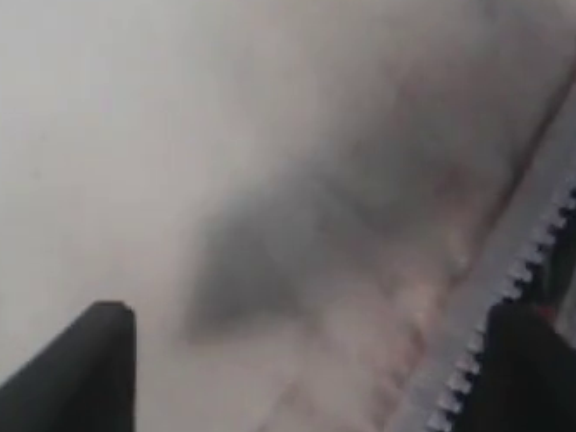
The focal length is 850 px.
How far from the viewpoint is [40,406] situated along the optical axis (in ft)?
0.289

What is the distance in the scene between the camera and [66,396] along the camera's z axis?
9.0cm

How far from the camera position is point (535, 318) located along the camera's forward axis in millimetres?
113

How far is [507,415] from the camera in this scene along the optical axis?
10.8 cm

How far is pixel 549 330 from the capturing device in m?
0.108

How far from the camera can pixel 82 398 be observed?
93 millimetres

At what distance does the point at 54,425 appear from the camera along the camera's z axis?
0.282 ft

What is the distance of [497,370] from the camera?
4.40 inches

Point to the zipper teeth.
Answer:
[566, 185]
